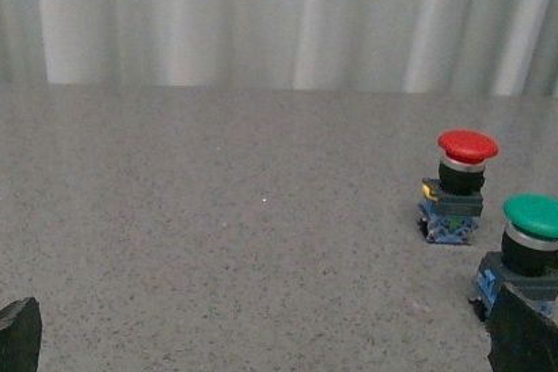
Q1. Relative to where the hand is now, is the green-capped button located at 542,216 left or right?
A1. right

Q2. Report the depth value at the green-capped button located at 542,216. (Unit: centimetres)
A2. 28.2

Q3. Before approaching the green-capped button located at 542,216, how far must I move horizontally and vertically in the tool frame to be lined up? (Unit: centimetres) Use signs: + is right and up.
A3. [16.8, -8.1]

